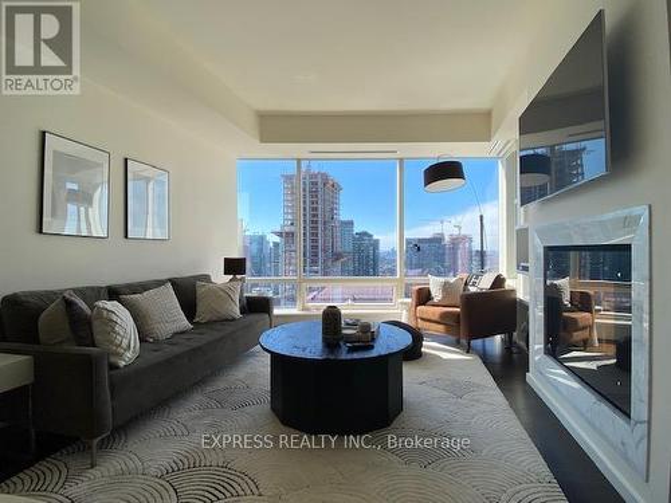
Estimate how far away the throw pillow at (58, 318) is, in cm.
242.2
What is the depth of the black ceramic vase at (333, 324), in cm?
286.3
